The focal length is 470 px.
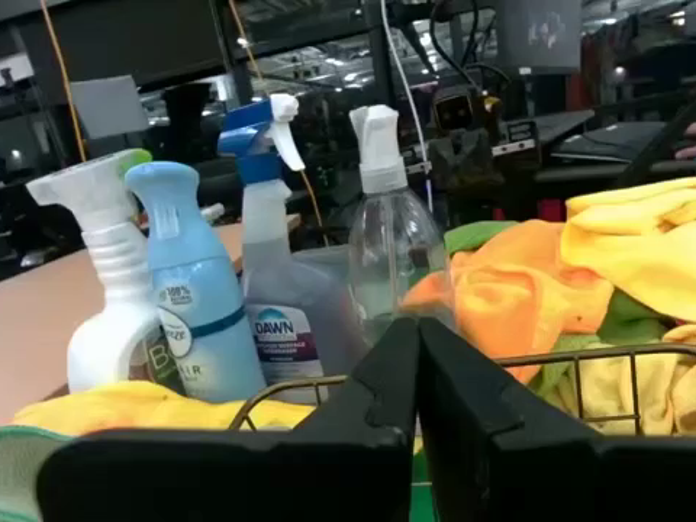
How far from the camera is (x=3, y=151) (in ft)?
11.787

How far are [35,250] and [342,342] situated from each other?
2.427 m

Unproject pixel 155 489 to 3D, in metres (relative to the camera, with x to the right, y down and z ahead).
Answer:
(-0.015, 0.018, 0.037)

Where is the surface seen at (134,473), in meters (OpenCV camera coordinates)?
(-0.017, 0.016, 0.037)

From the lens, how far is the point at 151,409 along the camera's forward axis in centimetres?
30.3

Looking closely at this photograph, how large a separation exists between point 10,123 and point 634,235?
4256 mm

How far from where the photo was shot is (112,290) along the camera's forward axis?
370 millimetres

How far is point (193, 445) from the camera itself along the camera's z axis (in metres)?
0.036

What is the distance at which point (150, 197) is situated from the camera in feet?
1.007

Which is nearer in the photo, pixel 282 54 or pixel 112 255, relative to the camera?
pixel 112 255

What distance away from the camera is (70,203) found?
0.345m

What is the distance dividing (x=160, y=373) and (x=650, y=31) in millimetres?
4039

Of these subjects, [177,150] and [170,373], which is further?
[177,150]

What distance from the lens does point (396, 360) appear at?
8.3 cm

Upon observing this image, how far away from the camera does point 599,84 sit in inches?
131.96

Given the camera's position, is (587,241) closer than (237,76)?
Yes

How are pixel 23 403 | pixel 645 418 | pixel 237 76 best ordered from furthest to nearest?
1. pixel 237 76
2. pixel 23 403
3. pixel 645 418

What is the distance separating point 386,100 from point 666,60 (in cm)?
308.3

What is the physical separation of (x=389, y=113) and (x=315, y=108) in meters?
3.320

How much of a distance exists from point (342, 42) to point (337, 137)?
2.127 ft

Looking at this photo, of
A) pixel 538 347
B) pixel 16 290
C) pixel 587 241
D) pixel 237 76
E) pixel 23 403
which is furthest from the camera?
pixel 237 76

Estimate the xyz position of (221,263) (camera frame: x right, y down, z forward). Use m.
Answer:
(-0.089, 0.002, 0.335)

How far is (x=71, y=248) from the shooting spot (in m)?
2.209
